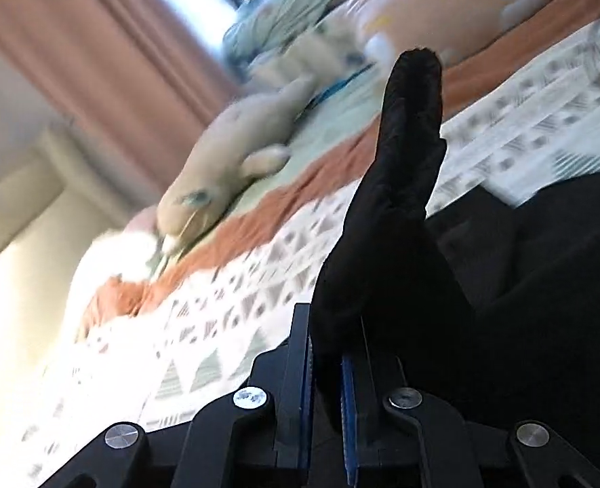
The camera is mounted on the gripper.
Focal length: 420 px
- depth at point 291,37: 1.44 meters
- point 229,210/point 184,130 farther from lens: point 184,130
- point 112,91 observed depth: 1.44 meters
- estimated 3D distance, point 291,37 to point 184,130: 0.52 meters
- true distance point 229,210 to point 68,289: 0.69 meters
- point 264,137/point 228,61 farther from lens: point 228,61
